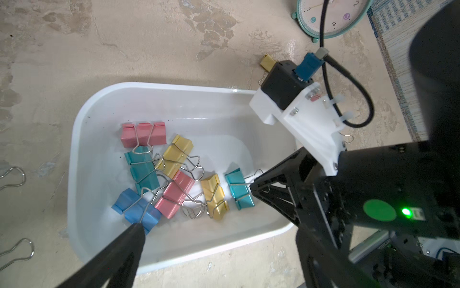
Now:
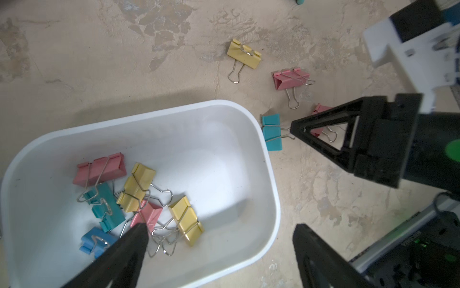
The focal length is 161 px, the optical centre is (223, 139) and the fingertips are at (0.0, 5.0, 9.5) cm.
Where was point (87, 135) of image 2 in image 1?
[149, 94]
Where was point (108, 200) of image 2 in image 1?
[148, 164]
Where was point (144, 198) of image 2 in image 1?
[179, 169]
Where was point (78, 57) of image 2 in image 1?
[136, 30]
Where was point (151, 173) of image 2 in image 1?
[190, 147]
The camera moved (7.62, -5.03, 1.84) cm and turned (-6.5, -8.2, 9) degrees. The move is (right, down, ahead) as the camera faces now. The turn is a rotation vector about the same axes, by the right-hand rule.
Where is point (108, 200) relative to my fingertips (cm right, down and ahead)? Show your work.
Same point in image 1: (148, 164)
Lens distortion: small
Without the rotation = (148, 164) rotated by (6.5, 8.2, -9) degrees = (178, 154)
Shift in x = 178 − 108 = 70 px
Pixels from centre = 178 − 223 = -45 px
Depth = (focal length × move right − pixels from centre × move ahead) / shift = (161 × 7.62 − (-45) × 1.84) / 70 = (1226.82 − (-82.8)) / 70 = 1309.62 / 70 = 18.7 cm
Right of the camera ≈ -13.3 cm
Down from the camera ≈ 6.6 cm
From the fingertips = (right, down, depth) − fingertips = (-13.3, 6.6, 18.7) − (0.0, 5.0, 9.5) = (-13.3, 1.6, 9.2) cm
Would the fingertips close on that exact spot? no
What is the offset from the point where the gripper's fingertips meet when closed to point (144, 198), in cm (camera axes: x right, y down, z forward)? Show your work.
Same point in image 1: (179, 169)
Lens distortion: small
Without the rotation = (179, 169) rotated by (6.5, 8.2, -9) degrees = (207, 154)
Shift in x = 207 − 144 = 63 px
Pixels from centre = 207 − 223 = -16 px
Depth = (focal length × move right − pixels from centre × move ahead) / shift = (161 × 7.62 − (-16) × 1.84) / 63 = (1226.82 − (-29.44)) / 63 = 1256.26 / 63 = 19.9 cm
Right of the camera ≈ -9.7 cm
Down from the camera ≈ 6.8 cm
From the fingertips = (right, down, depth) − fingertips = (-9.7, 6.8, 19.9) − (0.0, 5.0, 9.5) = (-9.7, 1.8, 10.4) cm
Would the fingertips close on that exact spot? no
